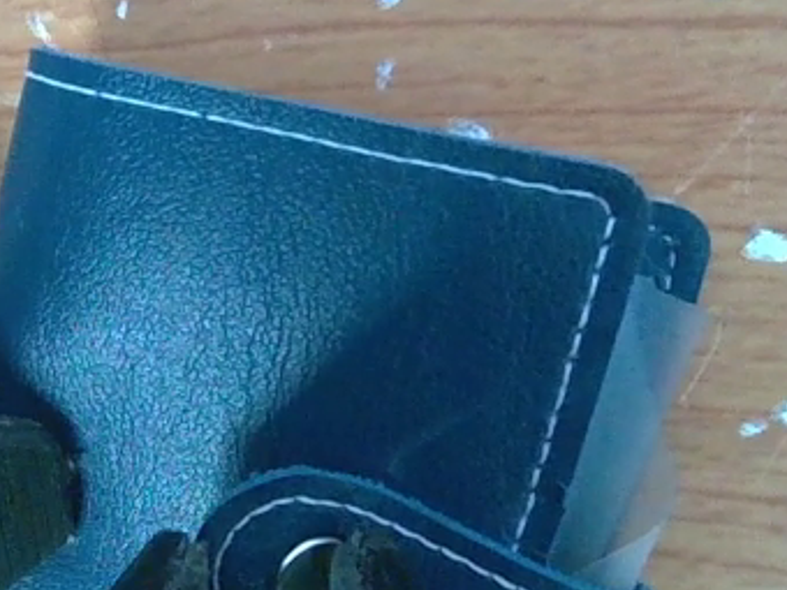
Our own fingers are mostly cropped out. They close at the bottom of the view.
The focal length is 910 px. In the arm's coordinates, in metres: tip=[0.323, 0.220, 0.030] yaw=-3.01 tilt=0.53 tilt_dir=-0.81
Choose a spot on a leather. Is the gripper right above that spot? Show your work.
Leather: pixel (292, 322)
Going straight down, the gripper lands at: (277, 570)
Offset right in the image ≈ 0.001 m
Offset up in the image ≈ 0.026 m
Image right, in the arm's axes = (cos(yaw), sin(yaw)) = (cos(-3.01), sin(-3.01)) = (-0.991, -0.131)
Image up, in the arm's axes = (-sin(yaw), cos(yaw)) = (0.131, -0.991)
Move = offset right × image right + offset up × image up = 0.001 × (-0.991, -0.131) + 0.026 × (0.131, -0.991) = (0.002, -0.026) m
Target = tip + move = (0.323, 0.220) + (0.002, -0.026) = (0.325, 0.194) m
Length of the move = √(0.002² + (-0.026)²) = 0.026 m
Lined up (within 0.02 m)? 0.026 ≥ 0.02, so no
